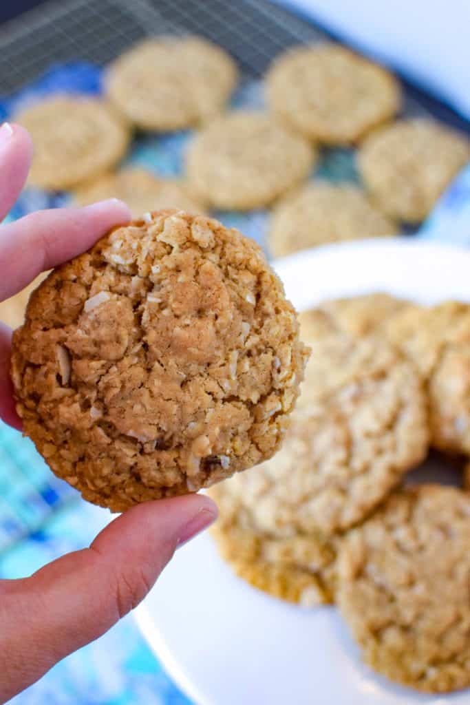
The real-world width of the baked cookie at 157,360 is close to 2.6 in.
